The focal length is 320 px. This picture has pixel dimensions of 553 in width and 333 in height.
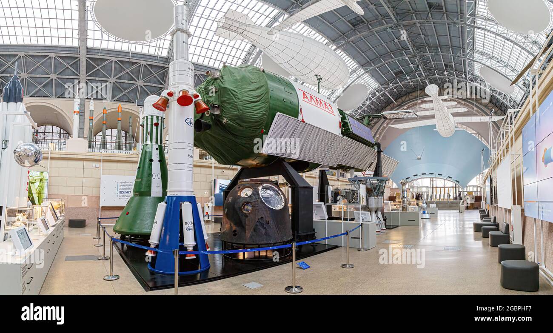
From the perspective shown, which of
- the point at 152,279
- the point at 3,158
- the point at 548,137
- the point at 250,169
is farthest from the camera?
the point at 250,169

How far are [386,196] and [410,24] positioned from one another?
95.4 ft

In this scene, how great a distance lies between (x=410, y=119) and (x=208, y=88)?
50890 millimetres

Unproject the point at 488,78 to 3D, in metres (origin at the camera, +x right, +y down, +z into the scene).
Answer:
(14.59, -6.04, 22.12)

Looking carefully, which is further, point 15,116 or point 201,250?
point 15,116

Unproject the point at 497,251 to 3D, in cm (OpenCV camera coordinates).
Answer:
(601, 233, 874)

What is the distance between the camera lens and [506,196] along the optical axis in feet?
30.5

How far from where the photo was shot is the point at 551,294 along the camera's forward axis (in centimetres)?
473

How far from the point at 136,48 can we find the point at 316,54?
74.6ft

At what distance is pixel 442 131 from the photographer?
25.8 m

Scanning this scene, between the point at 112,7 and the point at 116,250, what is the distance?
1339 cm

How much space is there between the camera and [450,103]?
2519cm

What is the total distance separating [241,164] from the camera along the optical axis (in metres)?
9.62

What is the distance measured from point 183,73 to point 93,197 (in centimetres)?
1387

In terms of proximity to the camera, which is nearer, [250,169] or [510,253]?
[510,253]

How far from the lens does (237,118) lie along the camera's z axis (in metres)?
7.93

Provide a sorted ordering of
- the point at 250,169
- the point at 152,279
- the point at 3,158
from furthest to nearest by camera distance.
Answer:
the point at 250,169 > the point at 3,158 > the point at 152,279

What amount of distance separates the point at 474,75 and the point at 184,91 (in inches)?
1623

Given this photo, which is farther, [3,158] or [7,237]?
[3,158]

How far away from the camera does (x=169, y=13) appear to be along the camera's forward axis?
17875 millimetres

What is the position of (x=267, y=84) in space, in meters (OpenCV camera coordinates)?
(-0.22, -2.06, 8.04)

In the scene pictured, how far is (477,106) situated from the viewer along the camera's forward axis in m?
43.1

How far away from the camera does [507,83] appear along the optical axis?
2178 centimetres
